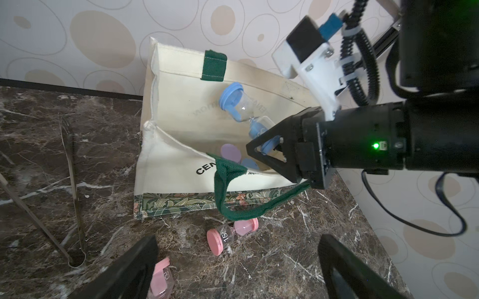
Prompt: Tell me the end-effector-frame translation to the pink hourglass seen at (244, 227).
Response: right: 1.4 cm; down: 19.5 cm; forward: 17.1 cm

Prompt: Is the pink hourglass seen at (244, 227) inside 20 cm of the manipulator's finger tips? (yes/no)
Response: no

